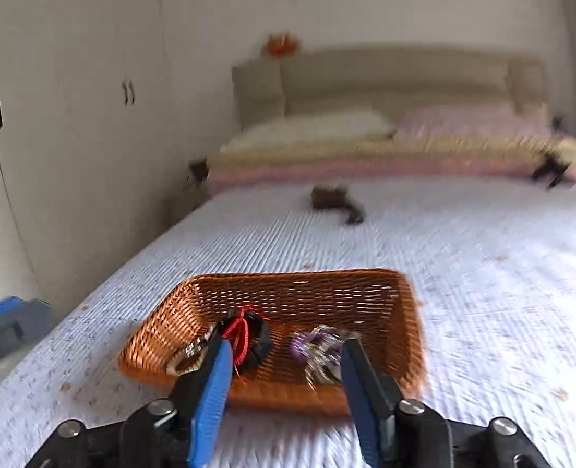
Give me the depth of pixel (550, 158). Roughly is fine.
898 millimetres.
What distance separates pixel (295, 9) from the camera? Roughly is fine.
1595 millimetres.
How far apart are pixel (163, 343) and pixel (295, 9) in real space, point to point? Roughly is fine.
1959 millimetres.
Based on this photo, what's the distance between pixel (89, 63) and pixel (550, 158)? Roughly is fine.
2078 millimetres.
